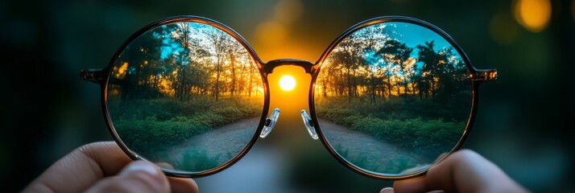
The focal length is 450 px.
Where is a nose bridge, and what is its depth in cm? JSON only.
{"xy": [288, 62], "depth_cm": 16.1}
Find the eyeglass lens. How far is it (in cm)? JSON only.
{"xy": [186, 96], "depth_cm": 15.4}
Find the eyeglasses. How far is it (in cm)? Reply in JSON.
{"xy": [350, 96], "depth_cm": 16.0}
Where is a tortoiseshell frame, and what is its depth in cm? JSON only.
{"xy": [266, 70], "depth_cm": 15.9}
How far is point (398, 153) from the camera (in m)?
0.158
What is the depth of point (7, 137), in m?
0.215
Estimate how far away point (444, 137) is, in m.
0.154
